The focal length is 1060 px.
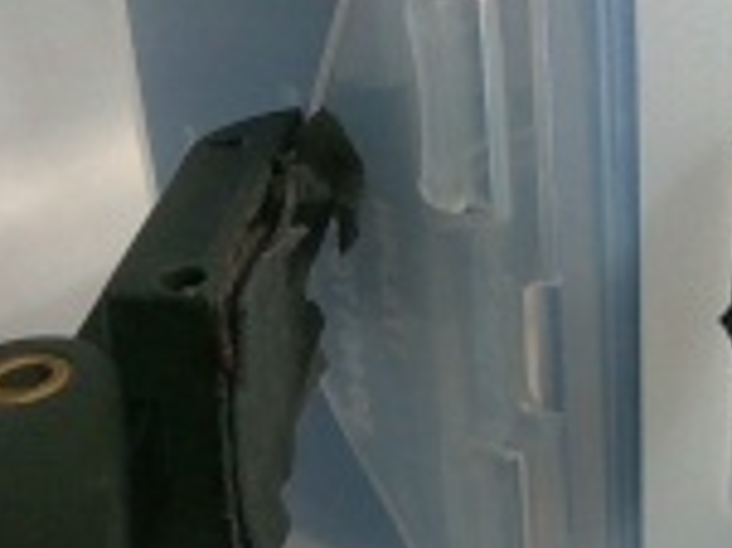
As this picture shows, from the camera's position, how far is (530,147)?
0.315ft

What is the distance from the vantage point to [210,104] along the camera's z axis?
0.153m

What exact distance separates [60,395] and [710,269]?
0.082m

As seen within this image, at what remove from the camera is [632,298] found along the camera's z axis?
10.1cm

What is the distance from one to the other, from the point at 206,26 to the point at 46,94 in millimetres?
62

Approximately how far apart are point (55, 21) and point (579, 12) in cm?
13.6

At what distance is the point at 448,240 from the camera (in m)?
0.109

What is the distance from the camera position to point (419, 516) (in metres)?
0.137

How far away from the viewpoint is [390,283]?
12.1 centimetres

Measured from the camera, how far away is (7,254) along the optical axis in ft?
0.605

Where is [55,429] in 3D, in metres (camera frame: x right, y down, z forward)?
(-0.020, 0.010, 0.070)

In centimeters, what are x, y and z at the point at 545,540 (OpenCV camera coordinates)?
(2.0, 2.9, 11.6)

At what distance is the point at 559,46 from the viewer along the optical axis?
0.299 feet

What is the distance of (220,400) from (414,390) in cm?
4.9

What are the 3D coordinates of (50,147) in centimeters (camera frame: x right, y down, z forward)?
(-5.7, -2.3, 19.3)

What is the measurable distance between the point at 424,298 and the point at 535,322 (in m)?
0.017

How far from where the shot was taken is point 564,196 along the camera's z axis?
9.6 cm

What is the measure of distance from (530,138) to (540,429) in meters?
0.031
